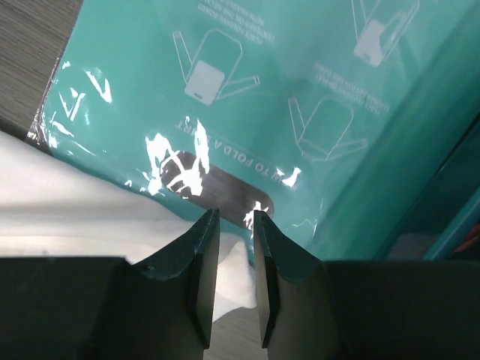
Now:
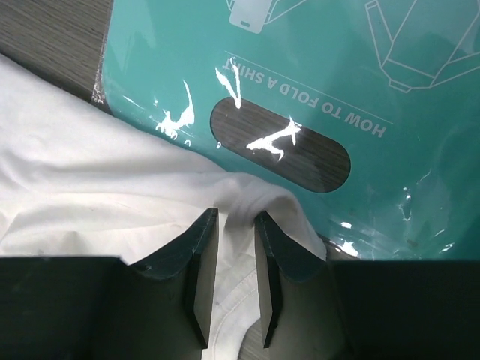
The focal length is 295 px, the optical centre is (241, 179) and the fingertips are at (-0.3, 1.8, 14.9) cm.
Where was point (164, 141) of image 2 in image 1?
[114, 185]
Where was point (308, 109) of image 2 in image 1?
[245, 167]
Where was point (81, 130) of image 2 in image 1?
[17, 171]
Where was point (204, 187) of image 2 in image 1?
[162, 234]
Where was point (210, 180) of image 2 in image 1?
[168, 228]
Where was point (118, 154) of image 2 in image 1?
[60, 196]
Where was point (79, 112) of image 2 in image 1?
[16, 152]
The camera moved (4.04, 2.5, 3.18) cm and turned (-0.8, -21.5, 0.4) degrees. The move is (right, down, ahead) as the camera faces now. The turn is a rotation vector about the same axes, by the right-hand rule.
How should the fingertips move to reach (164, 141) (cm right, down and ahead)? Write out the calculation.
In image 1: (114, 185)
Lens distortion: small
Without the rotation = (114, 185) rotated by (0.8, 21.5, -0.4) degrees = (232, 181)
Shift in x = 232 - 164 = 68 px
Pixels from centre = 232 - 241 = -9 px
Depth = (focal length * move right - pixels from centre * move ahead) / shift = (295 * 4.04 - (-9) * 3.18) / 68 = (1191.8 - (-28.62)) / 68 = 1220.42 / 68 = 17.9 cm
Right of the camera = (x - centre x) * depth / focal length = (164 - 241) * 17.9 / 295 = -4.7 cm
Down from the camera = (y - centre y) * depth / focal length = (141 - 179) * 17.9 / 295 = -2.3 cm
Offset = (right, down, depth) - fingertips = (-4.7, -2.3, 17.9) - (-0.3, 1.8, 14.9) = (-4.4, -4.1, 3.0) cm
Between the fingers? no
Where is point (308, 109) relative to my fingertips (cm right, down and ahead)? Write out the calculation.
In image 1: (245, 167)
Lens distortion: small
Without the rotation = (245, 167) rotated by (0.8, 21.5, -0.4) degrees = (362, 161)
Shift in x = 362 - 308 = 54 px
Pixels from centre = 362 - 241 = 121 px
Depth = (focal length * move right - pixels from centre * move ahead) / shift = (295 * 4.04 - 121 * 3.18) / 54 = (1191.8 - 384.78) / 54 = 807.02 / 54 = 14.9 cm
Right of the camera = (x - centre x) * depth / focal length = (308 - 241) * 14.9 / 295 = 3.4 cm
Down from the camera = (y - centre y) * depth / focal length = (109 - 179) * 14.9 / 295 = -3.5 cm
Offset = (right, down, depth) - fingertips = (3.4, -3.5, 14.9) - (-0.3, 1.8, 14.9) = (3.7, -5.3, 0.0) cm
Between the fingers? no
